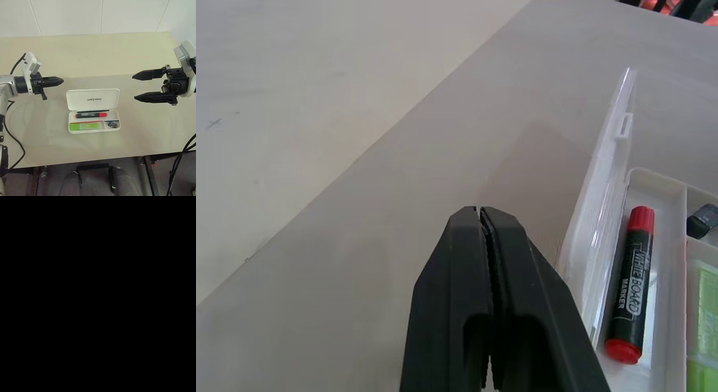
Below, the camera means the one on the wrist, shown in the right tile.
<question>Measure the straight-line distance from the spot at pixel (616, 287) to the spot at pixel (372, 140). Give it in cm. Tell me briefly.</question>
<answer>roughly 22.1cm</answer>
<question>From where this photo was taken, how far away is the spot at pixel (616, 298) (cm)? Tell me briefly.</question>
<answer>About 18.8cm.</answer>
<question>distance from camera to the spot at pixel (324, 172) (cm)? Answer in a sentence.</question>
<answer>The camera is 25.7cm from the spot at pixel (324, 172).</answer>
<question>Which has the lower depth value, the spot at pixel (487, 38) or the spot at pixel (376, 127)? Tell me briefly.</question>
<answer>The spot at pixel (376, 127), by the look of it.</answer>
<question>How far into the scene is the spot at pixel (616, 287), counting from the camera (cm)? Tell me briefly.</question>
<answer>19.6cm from the camera.</answer>
